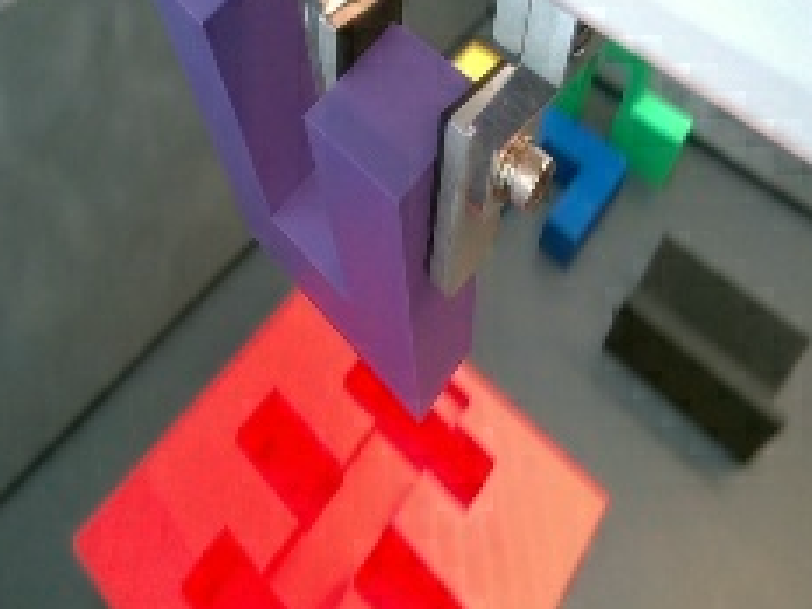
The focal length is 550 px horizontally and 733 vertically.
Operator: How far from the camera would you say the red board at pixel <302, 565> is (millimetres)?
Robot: 326 millimetres, roughly.
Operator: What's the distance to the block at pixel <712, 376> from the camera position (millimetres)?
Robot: It's 384 millimetres away.
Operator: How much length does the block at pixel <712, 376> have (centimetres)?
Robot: Around 13.1 centimetres long.
